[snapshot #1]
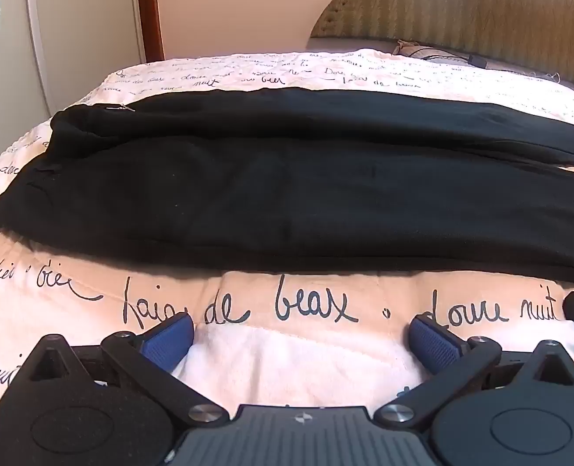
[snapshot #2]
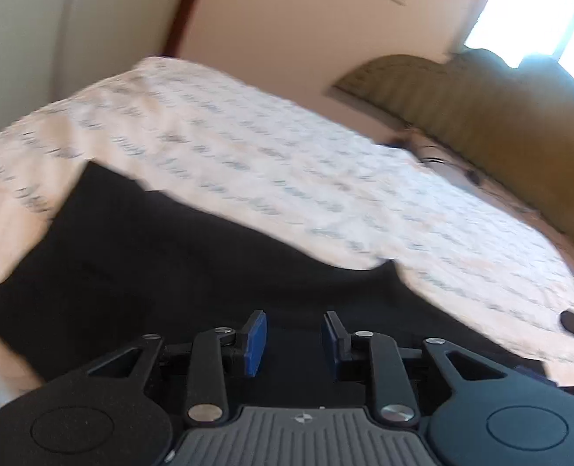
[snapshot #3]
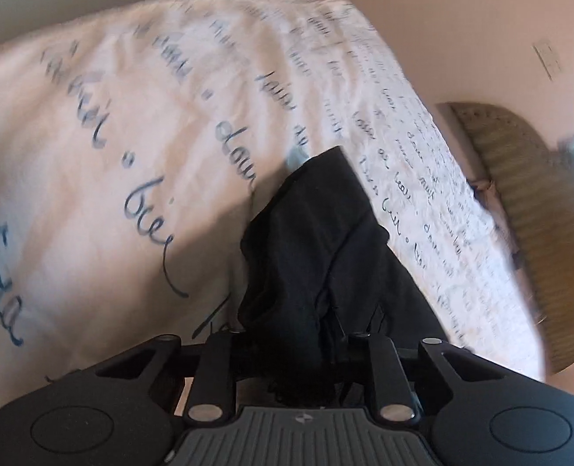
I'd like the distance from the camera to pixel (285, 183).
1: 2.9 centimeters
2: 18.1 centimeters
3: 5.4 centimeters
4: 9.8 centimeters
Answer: 2
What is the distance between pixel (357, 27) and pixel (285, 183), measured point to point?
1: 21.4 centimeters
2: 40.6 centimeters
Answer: 2
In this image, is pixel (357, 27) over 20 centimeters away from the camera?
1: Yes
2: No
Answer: 1
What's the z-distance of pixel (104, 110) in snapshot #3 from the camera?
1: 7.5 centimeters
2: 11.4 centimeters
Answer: 2
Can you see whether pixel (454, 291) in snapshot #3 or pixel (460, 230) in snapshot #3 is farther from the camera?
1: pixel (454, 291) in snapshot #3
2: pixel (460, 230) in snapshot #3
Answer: 2
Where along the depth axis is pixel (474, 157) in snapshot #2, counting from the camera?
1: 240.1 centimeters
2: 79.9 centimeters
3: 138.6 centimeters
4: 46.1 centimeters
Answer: 3
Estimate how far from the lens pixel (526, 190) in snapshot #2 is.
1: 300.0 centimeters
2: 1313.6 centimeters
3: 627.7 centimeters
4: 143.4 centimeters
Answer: 4
